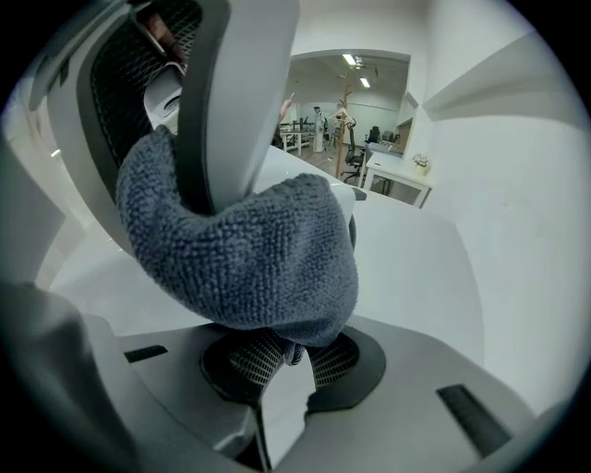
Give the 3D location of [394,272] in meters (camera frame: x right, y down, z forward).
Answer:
(0.267, 0.091, 0.328)

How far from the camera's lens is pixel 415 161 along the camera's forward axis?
965 millimetres

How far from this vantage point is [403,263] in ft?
1.128

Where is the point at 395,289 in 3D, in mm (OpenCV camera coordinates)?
(247, 128, 294)

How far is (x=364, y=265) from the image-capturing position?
1.150ft

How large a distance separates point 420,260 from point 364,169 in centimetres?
228.8

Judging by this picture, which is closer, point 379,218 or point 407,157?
point 379,218

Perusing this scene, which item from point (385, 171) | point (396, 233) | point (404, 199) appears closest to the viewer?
point (396, 233)

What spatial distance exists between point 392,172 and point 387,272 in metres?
1.051

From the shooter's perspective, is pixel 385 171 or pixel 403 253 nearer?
pixel 403 253

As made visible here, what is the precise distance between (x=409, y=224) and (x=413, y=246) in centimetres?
12.9

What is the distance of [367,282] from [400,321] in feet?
0.396

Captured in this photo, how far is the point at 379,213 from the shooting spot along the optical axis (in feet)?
1.680

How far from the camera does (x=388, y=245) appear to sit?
39.6 cm

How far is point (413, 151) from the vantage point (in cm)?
120.8

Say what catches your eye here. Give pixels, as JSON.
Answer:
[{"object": "cloth", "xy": [245, 245]}]

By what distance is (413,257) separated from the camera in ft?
1.168

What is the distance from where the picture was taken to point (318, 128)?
4007 millimetres
